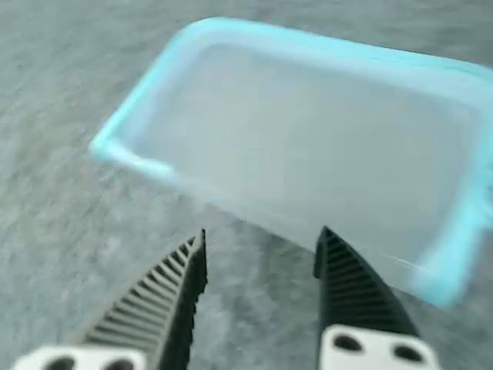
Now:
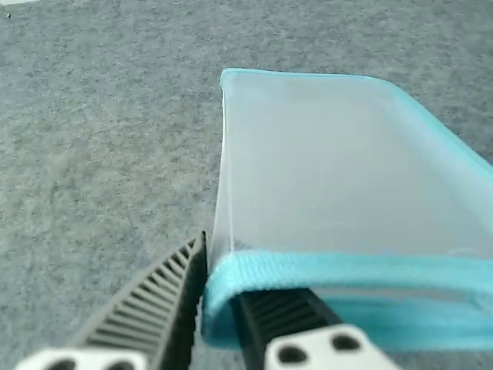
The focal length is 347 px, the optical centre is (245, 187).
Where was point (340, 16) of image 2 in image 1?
out of view
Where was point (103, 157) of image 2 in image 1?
[54, 134]
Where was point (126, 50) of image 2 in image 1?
[53, 11]
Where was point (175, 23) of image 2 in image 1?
out of view
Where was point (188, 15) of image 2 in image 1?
out of view
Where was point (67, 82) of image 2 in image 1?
[0, 61]
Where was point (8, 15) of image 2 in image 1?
out of view
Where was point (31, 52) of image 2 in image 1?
out of view
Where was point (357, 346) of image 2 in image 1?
on the gripper
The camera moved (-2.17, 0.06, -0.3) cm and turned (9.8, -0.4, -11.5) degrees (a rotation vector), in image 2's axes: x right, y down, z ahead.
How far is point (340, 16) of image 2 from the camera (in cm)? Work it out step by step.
Match in image 1: out of view, so can't triangulate
Depth ≈ 31.5 cm
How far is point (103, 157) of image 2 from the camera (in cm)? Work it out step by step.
Match in image 1: (54, 134)
Lens distortion: small
With the camera's turn undone = (54, 134) rotated by (-9.8, 0.4, 11.5) degrees = (69, 158)
Shift in x = 69 - 103 = -34 px
Pixels from centre = 69 - 245 = -176 px
Depth = (focal length * move right - pixels from centre * move ahead) / shift = (347 * (-2.17) - (-176) * (-0.3)) / (-34) = (-752.99 - 52.8) / (-34) = -805.79 / (-34) = 23.7 cm
